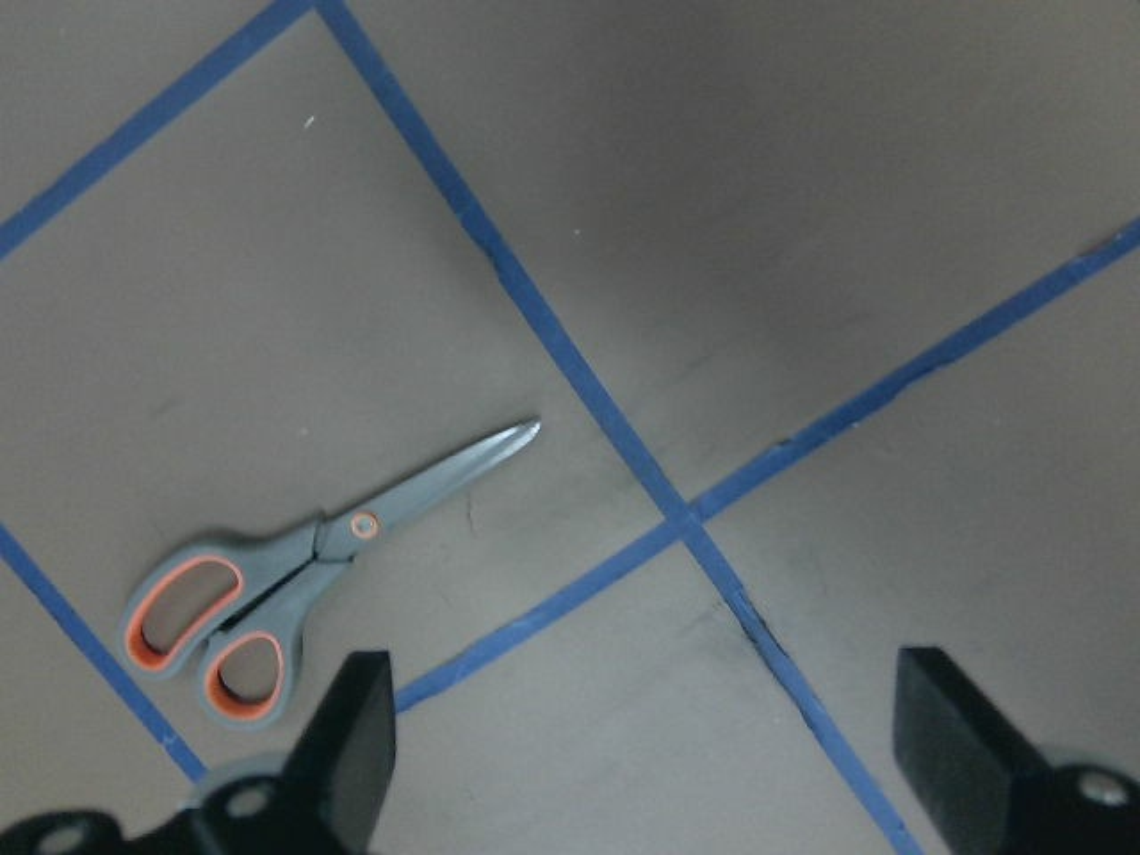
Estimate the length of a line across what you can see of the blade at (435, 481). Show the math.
True size: about 10.1 cm
Endpoints: (320, 550), (537, 421)
Size in pixels = sqrt((537 - 320)^2 + (550 - 421)^2) = 252 px
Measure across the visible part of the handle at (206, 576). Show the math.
True size: about 3.3 cm
Endpoints: (183, 548), (237, 612)
Size in pixels = sqrt((237 - 183)^2 + (612 - 548)^2) = 84 px
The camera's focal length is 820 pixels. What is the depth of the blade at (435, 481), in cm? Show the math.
Depth = focal length * true size / size in pixels = 820 * 10.1 / 252 = 32.9 cm
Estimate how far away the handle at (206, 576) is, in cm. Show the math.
Depth = focal length * true size / size in pixels = 820 * 3.3 / 84 = 32.2 cm
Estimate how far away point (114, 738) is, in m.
0.349
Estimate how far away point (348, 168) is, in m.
0.311
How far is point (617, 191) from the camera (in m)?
0.309
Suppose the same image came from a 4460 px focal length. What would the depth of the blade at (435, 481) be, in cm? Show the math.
Depth = focal length * true size / size in pixels = 4460 * 10.1 / 252 = 178.8 cm
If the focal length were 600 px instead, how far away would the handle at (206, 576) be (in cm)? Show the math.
Depth = focal length * true size / size in pixels = 600 * 3.3 / 84 = 23.6 cm
